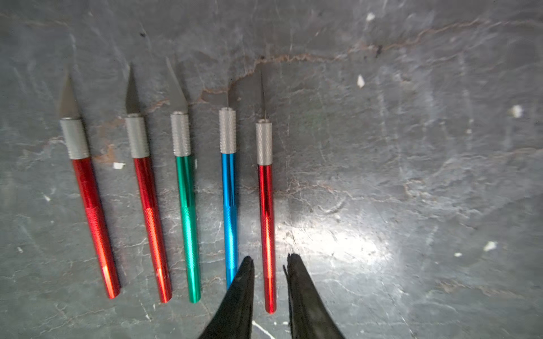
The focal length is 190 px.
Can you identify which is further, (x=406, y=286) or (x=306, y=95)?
(x=406, y=286)

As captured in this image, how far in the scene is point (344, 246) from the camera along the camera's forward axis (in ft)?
0.369

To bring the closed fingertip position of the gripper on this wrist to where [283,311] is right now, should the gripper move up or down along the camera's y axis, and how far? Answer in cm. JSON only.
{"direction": "down", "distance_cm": 4.5}

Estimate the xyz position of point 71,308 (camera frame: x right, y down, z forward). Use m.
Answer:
(-0.153, 0.105, 0.146)

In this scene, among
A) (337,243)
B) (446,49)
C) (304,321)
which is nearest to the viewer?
(304,321)

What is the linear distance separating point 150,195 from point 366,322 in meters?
0.157

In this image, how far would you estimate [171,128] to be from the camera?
0.101 meters

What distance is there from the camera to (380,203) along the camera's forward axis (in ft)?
0.340

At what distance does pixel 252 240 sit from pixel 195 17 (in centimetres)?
11.3

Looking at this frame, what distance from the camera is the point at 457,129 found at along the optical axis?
0.298 ft

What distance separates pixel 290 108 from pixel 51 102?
0.423 ft

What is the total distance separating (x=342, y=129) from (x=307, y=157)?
2.1 cm

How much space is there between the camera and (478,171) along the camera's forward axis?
0.312 ft

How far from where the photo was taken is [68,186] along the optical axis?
0.116 meters

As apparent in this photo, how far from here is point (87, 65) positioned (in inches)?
3.78

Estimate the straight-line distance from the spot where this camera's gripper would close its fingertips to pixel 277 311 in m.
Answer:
0.058

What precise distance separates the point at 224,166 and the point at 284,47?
6.0cm

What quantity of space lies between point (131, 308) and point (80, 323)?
5.0cm

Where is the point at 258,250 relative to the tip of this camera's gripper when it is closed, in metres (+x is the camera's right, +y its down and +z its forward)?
(-0.008, 0.001, 0.023)

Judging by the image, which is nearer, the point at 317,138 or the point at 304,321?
the point at 304,321

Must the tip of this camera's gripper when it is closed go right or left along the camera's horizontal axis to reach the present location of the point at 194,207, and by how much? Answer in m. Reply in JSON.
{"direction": "left", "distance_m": 0.045}

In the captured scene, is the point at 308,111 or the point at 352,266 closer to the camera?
the point at 308,111

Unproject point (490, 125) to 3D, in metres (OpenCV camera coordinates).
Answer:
(0.103, -0.016, 0.089)

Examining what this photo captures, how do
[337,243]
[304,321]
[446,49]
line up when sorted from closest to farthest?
[304,321], [446,49], [337,243]

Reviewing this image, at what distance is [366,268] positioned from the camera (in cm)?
11.5

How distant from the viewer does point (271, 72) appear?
90 millimetres

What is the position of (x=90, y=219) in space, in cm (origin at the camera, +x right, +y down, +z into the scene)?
(-10.8, 3.2, 11.4)
